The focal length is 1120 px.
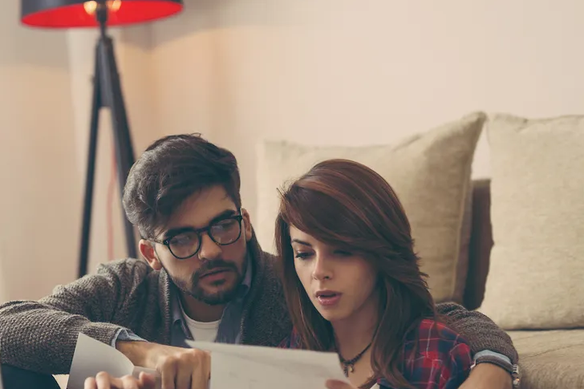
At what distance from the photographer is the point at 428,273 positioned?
233cm

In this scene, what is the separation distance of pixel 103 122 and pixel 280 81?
0.61 meters

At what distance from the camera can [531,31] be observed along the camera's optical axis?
104 inches

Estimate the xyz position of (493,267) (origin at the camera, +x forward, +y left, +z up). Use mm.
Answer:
(2243, -393, -144)

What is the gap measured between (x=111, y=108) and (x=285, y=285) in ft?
5.46

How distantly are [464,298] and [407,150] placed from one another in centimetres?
33

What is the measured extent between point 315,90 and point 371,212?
1.60 metres

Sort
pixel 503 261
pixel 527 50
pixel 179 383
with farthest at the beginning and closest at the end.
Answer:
pixel 527 50 > pixel 503 261 > pixel 179 383

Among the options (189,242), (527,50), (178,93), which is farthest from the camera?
(178,93)

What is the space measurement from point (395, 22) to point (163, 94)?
856mm

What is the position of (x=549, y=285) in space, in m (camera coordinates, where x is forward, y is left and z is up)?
(2.09, -0.47, -0.17)

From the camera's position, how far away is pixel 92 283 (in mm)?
1807

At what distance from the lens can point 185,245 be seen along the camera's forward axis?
5.24ft

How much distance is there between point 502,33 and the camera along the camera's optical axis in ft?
8.82

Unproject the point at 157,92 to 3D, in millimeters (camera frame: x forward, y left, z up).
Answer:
(3430, 412, 313)

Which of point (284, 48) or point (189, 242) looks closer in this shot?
point (189, 242)

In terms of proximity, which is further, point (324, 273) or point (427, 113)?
point (427, 113)

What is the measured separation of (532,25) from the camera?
2.64 metres

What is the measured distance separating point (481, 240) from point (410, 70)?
601 millimetres

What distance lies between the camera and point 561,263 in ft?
6.86

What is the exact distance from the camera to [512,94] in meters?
2.68

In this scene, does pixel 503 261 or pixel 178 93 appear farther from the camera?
pixel 178 93

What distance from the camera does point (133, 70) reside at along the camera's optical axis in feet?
11.1
